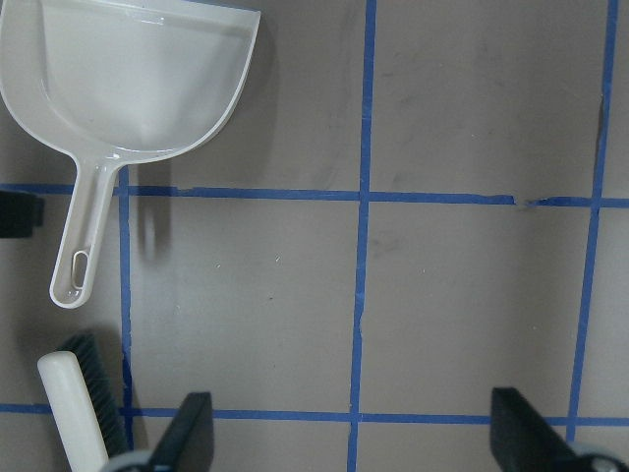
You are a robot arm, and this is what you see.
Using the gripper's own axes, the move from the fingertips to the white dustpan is eight inches to the left, seven inches up and twelve inches forward.
